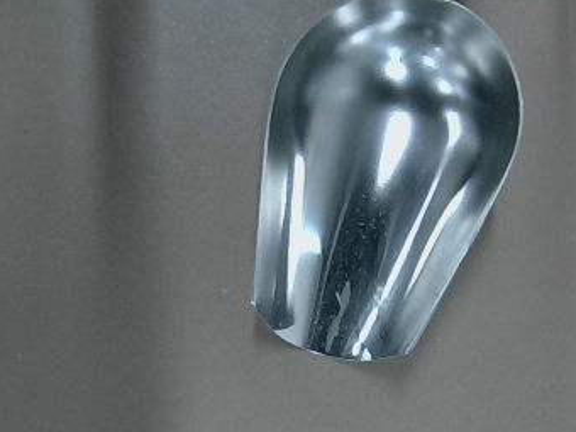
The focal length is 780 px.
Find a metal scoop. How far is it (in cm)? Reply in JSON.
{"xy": [395, 117], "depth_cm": 31.0}
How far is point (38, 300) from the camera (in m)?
0.34
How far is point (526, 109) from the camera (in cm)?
34.3
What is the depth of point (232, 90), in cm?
34.1
